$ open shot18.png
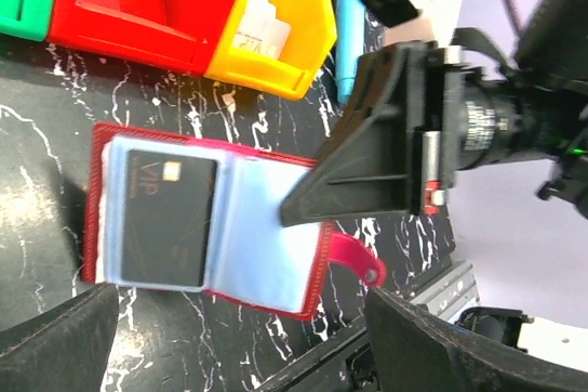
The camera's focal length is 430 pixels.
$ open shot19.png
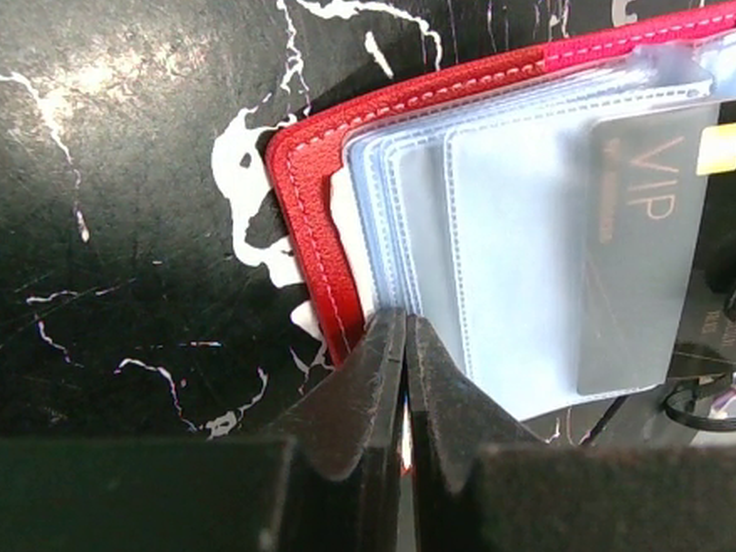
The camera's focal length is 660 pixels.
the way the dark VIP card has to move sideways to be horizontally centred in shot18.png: right.
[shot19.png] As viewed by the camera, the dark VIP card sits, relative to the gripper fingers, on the right.
